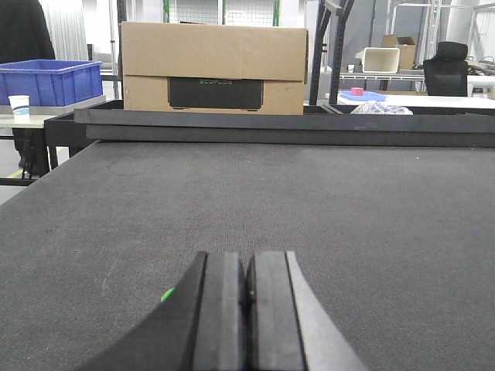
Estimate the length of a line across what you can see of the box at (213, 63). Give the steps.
Actual size ~ 21.1 cm
Opposite edges: (212, 112), (215, 25)
Apparent size = sqrt((215 - 212)**2 + (112 - 25)**2) = 87 px
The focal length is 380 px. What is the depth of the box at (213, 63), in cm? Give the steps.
Depth = focal length * actual size / apparent size = 380 * 21.1 / 87 = 92.2 cm
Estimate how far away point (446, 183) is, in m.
0.71
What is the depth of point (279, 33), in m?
0.94
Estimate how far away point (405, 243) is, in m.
0.49
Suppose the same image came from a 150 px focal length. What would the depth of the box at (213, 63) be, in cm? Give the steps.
Depth = focal length * actual size / apparent size = 150 * 21.1 / 87 = 36.4 cm
